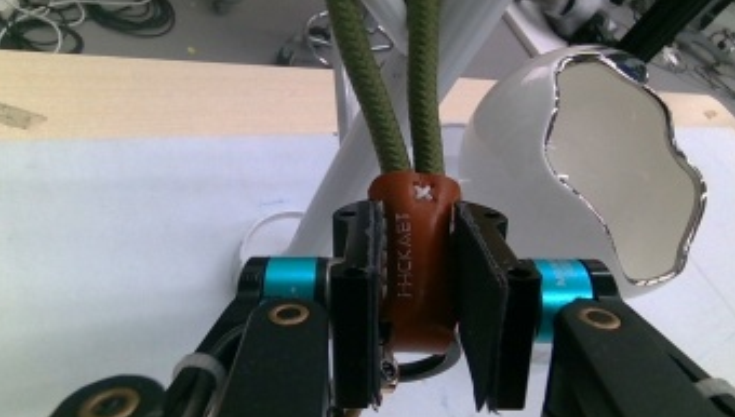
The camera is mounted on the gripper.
What's the 3D distance the brown leather tag seen at <420, 253> to the spot at pixel <731, 195>? In m, please. Leave out the unit.
0.537
The brown leather tag seen at <420, 253> is how far from the camera? In m, please. Leave out the unit.
0.103
If you measured from the camera, would the spot at pixel <388, 167> or the spot at pixel <143, 65> be closer?
spot at pixel <388, 167>
Tell me the distance from the viewpoint to the spot at pixel <212, 288>. In m, please. Leave out the unit.
0.209
What's the 3D distance the spot at pixel <275, 236> to the spot at pixel <388, 167>? In m, please. Leave out the unit.
0.119
Depth estimate for the spot at pixel <269, 271>, please. In m, please. Leave out the unit.
0.086
How far is the spot at pixel <316, 145> from me, looking through this camera? In m, please. Leave out the unit.
0.289
